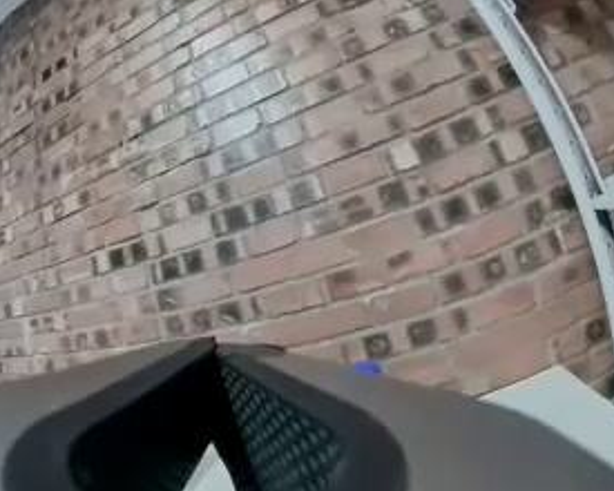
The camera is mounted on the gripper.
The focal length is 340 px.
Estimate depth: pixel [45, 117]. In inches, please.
31.1 inches
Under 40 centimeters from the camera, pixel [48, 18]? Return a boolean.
false
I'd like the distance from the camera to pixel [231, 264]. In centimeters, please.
68.5 centimeters
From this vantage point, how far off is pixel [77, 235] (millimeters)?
765 millimeters
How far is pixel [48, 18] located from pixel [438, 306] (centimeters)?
146.8 centimeters
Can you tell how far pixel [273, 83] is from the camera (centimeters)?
65.6 centimeters
